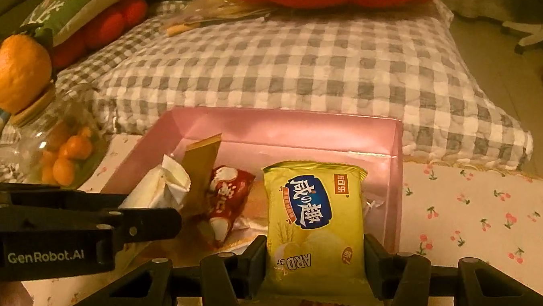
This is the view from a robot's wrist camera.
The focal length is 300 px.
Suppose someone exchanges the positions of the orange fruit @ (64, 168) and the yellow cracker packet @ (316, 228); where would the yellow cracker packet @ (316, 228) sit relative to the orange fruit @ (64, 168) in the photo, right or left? left
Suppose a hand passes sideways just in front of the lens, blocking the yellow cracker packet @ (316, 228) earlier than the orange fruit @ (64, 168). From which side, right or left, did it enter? right
